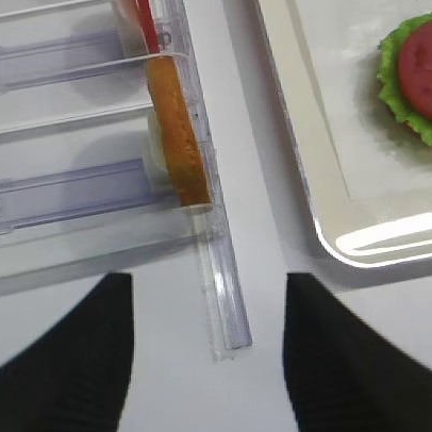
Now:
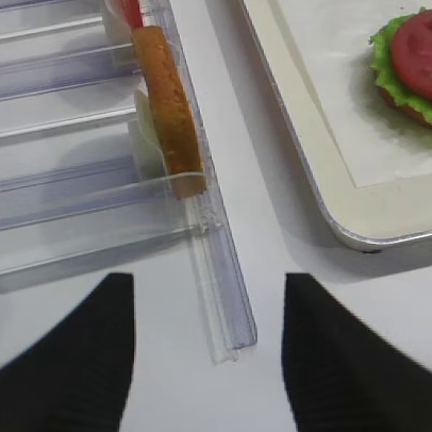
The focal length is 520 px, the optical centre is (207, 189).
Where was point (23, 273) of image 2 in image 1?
[48, 272]
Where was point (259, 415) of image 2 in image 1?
[250, 408]
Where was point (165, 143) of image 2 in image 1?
[176, 182]
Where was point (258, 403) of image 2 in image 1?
[250, 398]
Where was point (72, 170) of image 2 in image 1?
[88, 169]
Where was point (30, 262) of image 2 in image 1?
[53, 261]
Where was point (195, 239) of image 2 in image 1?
[201, 245]
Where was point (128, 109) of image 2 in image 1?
[138, 105]
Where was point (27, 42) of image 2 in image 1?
[37, 21]
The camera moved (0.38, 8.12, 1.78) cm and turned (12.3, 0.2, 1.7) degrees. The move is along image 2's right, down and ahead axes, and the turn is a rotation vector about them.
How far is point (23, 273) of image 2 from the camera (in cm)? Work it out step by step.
In image 1: (48, 272)
Lens distortion: small
Without the rotation = (48, 272) rotated by (-12.3, -0.2, -1.7) degrees = (41, 398)
Disparity in y = 398 − 273 = 125 px
Pixels from centre = 398 − 189 = 209 px
Depth = (focal length × move down − pixels from centre × move ahead) / disparity = (520 × 8.12 − 209 × 1.78) / 125 = (4222.4 − 372.02) / 125 = 3850.38 / 125 = 30.8 cm
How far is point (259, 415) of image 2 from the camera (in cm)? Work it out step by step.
In image 1: (250, 408)
Lens distortion: small
Without the rotation = (250, 408) rotated by (-12.3, -0.2, -1.7) degrees = (263, 553)
Disparity in y = 553 − 415 = 138 px
Pixels from centre = 553 − 189 = 364 px
Depth = (focal length × move down − pixels from centre × move ahead) / disparity = (520 × 8.12 − 364 × 1.78) / 138 = (4222.4 − 647.92) / 138 = 3574.48 / 138 = 25.9 cm
